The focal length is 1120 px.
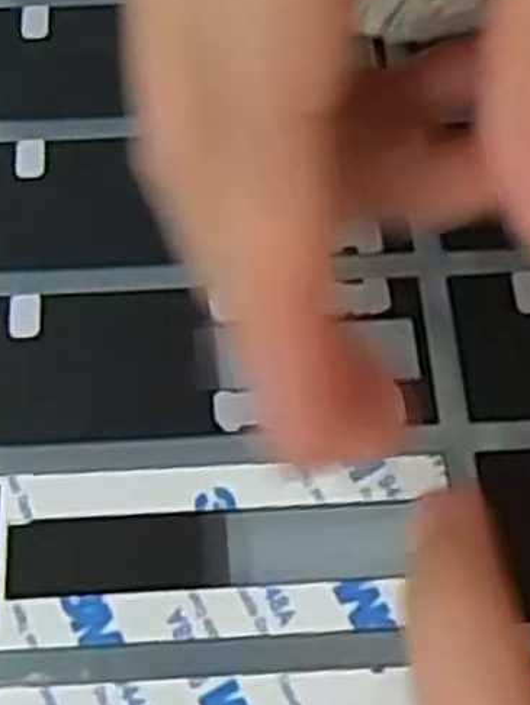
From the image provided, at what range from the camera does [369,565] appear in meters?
0.193

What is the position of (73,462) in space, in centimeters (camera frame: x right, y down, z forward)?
(-3.3, 1.8, 19.6)

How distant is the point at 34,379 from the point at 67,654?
46 millimetres

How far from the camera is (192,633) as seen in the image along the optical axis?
18.8 centimetres

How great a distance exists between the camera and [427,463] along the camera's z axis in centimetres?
19.9

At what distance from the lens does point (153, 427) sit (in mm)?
200

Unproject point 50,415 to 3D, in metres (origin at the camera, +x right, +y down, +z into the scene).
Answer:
(-0.038, 0.011, 0.200)

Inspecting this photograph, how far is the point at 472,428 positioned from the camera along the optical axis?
0.201m

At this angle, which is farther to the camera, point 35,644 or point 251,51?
point 35,644

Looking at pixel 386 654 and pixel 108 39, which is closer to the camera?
pixel 386 654

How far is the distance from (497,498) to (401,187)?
0.196 feet

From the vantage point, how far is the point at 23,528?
0.192m

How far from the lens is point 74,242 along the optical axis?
21.0cm

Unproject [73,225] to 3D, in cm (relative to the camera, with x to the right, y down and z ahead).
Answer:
(-3.6, -2.4, 21.1)

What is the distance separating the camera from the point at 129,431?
199 millimetres

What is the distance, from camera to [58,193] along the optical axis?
213 mm

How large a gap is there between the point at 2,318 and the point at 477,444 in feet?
0.286

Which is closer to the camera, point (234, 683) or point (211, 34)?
point (211, 34)

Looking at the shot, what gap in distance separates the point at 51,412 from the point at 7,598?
31mm

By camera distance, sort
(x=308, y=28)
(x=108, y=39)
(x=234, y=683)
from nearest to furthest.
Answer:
1. (x=308, y=28)
2. (x=234, y=683)
3. (x=108, y=39)

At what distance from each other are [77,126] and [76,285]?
0.112 ft

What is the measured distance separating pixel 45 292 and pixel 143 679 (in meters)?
0.068

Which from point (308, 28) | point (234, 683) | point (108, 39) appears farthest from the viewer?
point (108, 39)
